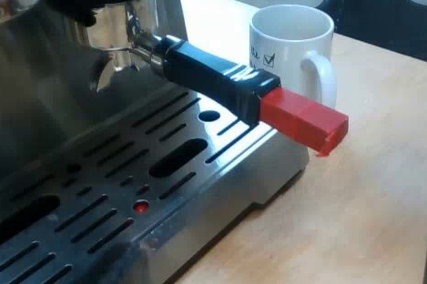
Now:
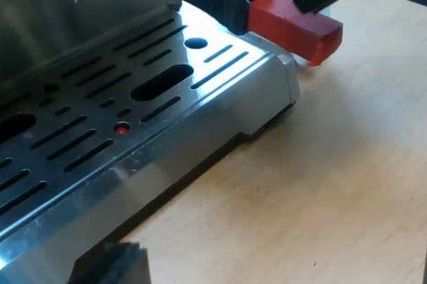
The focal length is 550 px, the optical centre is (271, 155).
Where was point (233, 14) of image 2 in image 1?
[246, 109]
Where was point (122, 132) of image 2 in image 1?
[141, 210]
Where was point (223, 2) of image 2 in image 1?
[236, 99]
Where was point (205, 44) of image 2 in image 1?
[218, 116]
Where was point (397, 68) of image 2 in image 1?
[402, 128]
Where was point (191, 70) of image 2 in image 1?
[205, 144]
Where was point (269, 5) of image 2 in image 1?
[280, 99]
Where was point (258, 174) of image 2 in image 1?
[271, 241]
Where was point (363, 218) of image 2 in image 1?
out of view
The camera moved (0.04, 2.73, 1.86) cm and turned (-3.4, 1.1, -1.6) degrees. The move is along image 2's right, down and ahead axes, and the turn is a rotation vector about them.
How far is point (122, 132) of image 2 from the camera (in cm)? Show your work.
Match in image 1: (141, 210)
Lens distortion: small
Without the rotation = (141, 210) rotated by (3.4, -1.1, 1.6) degrees = (129, 174)
Shift in y = 174 − 132 = 42 px
Pixels from centre = 174 − 155 = 19 px
Depth = (focal length × move down − pixels from centre × move ahead) / shift = (550 × 2.73 − 19 × 1.86) / 42 = (1501.5 − 35.34) / 42 = 1466.16 / 42 = 34.9 cm
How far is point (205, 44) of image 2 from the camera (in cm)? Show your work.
Match in image 1: (218, 116)
Lens distortion: small
Without the rotation = (218, 116) rotated by (3.4, -1.1, 1.6) degrees = (209, 81)
Shift in y = 81 − 44 = 37 px
Pixels from centre = 81 − 155 = -74 px
Depth = (focal length × move down − pixels from centre × move ahead) / shift = (550 × 2.73 − (-74) × 1.86) / 37 = (1501.5 − (-137.64)) / 37 = 1639.14 / 37 = 44.3 cm
